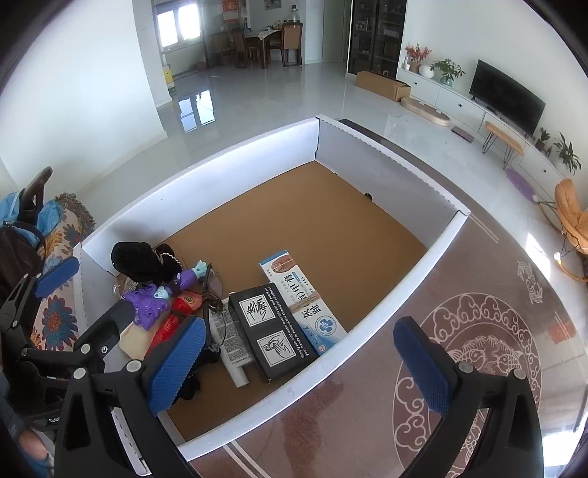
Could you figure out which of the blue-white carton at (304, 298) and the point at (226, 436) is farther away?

I think the blue-white carton at (304, 298).

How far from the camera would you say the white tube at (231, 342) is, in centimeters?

It's about 22.4 cm away.

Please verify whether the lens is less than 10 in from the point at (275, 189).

no

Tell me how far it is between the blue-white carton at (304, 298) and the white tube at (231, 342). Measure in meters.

Straight line: 0.096 m.

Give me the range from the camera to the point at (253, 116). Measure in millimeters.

It's roughly 1778 mm from the lens.

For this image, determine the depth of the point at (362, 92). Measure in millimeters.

Somewhere near 2174 mm.

